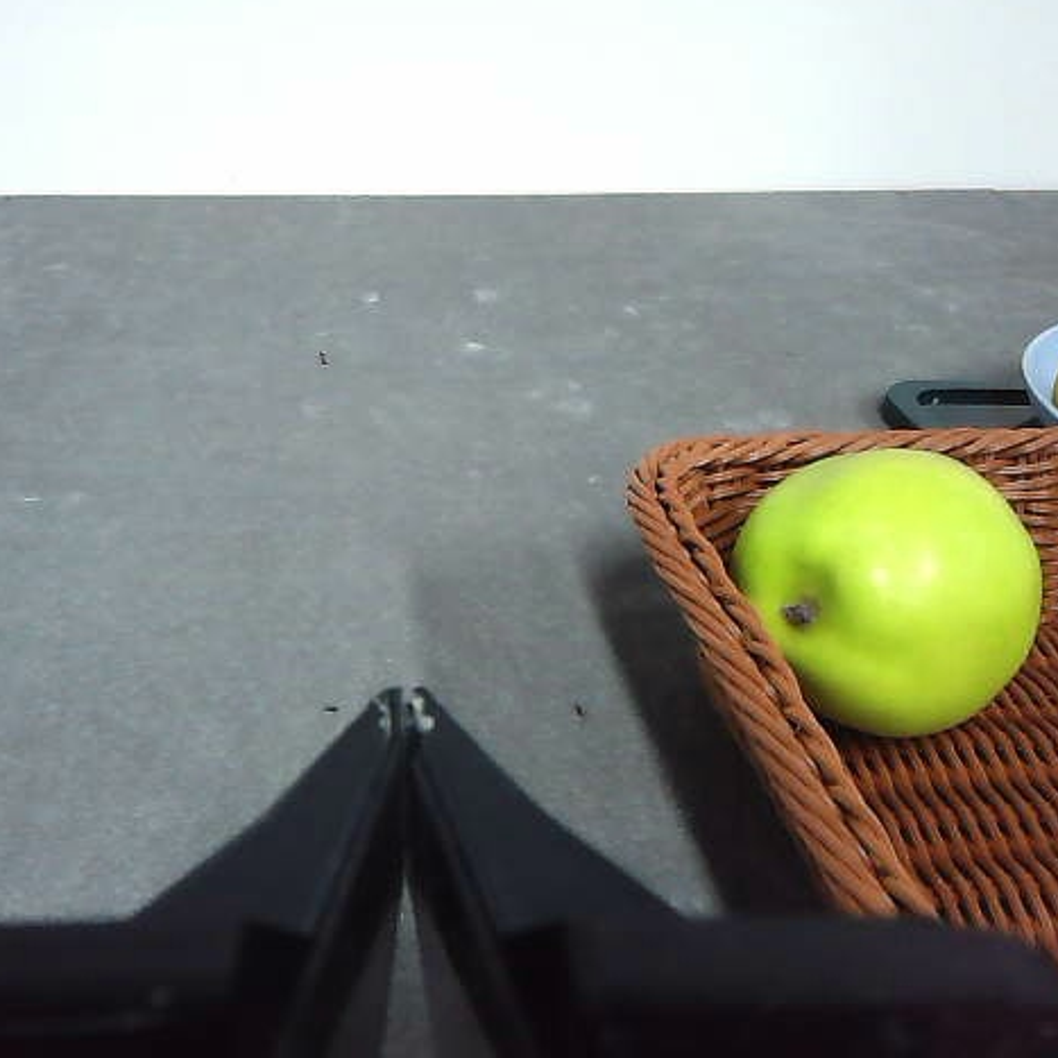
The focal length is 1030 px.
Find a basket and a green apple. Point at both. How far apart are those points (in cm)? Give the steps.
Basket: pixel (979, 821), depth ≈ 25.9 cm
Green apple: pixel (889, 569), depth ≈ 24.1 cm
Difference across the image ≈ 7.1 cm
Depth difference = 25.9 − 24.1 = 1.8 cm
Distance = √(difference across the image² + depth difference²) = √(7.1² + 1.8²) = 7.3 cm
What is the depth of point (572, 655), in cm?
32.7
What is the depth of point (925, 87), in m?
0.744
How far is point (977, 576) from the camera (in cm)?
24.3
